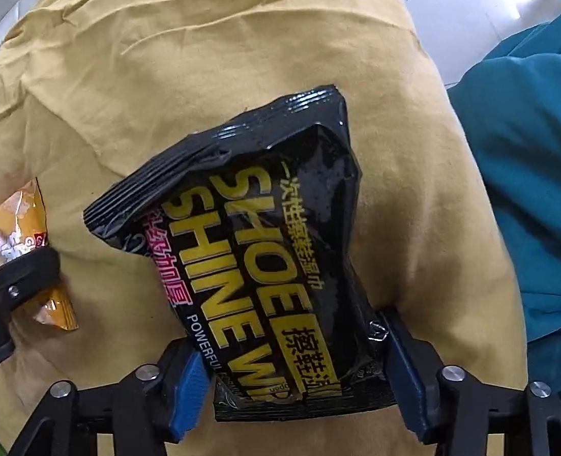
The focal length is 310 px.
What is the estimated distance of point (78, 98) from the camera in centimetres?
10.0

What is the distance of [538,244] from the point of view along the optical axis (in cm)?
20.1

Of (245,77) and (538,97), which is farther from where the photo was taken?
(538,97)

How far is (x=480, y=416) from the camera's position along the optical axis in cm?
5.2

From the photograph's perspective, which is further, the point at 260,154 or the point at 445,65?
the point at 445,65

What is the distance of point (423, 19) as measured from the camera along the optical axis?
2.286ft

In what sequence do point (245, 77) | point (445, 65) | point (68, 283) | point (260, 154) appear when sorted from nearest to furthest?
point (260, 154) < point (245, 77) < point (68, 283) < point (445, 65)

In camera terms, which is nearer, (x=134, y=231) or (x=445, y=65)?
(x=134, y=231)

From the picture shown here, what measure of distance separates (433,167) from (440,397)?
68 millimetres

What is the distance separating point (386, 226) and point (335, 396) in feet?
0.206

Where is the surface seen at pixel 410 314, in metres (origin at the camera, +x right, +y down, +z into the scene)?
(0.046, 0.031, 0.102)

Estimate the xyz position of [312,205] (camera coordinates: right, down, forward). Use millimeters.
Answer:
(8, -5, 75)

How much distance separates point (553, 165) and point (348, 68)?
0.570ft

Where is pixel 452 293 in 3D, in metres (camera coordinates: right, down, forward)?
(0.061, 0.024, 0.098)

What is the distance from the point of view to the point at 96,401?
0.213ft

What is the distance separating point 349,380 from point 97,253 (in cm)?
10.3

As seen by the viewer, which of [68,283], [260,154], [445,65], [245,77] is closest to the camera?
[260,154]

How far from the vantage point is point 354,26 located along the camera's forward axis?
0.087 meters

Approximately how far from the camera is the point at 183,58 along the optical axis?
0.304ft

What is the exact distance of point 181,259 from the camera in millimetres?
81

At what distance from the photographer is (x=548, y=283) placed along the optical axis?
20.2 cm

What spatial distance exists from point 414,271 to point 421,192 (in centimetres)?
2.6

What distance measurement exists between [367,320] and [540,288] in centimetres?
24.1
